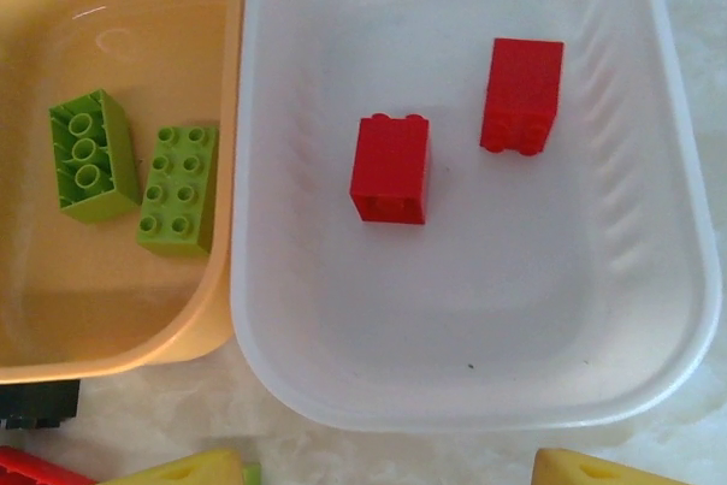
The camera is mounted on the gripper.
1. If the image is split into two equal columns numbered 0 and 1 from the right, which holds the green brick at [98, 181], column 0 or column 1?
Column 1.
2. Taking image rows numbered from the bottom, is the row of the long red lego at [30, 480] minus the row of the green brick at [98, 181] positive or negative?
Negative.
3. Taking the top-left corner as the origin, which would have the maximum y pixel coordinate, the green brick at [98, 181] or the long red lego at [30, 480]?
The long red lego.
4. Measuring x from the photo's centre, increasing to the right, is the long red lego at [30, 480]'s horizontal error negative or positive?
Negative.
